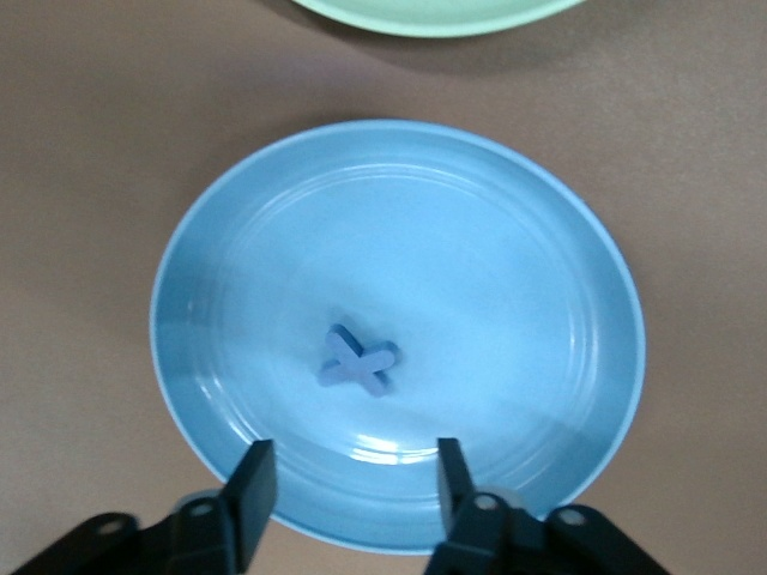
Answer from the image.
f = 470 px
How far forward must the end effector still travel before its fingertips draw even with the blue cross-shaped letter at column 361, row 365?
Approximately 1.6 in.

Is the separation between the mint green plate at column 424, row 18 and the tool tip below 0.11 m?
Nope.

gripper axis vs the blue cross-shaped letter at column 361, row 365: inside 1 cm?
Nope.

